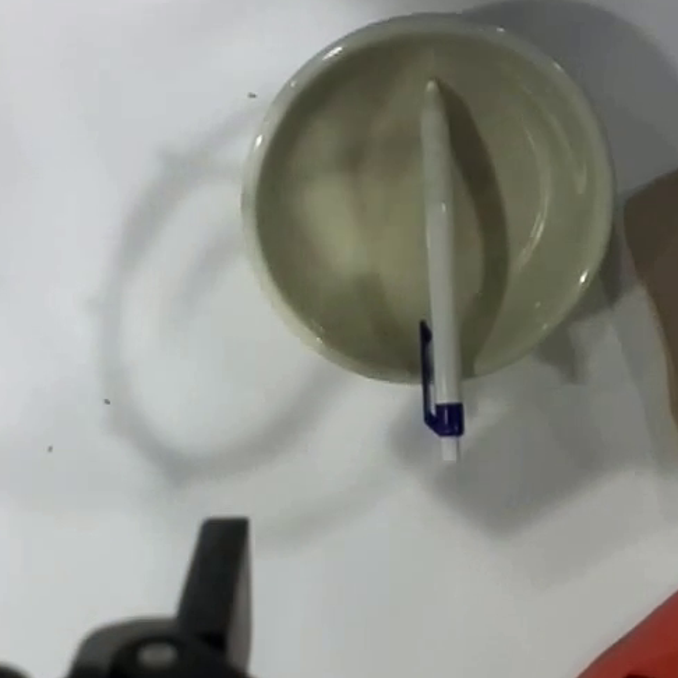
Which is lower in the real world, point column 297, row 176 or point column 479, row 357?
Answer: point column 297, row 176
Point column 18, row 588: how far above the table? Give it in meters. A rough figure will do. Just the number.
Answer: 0.00
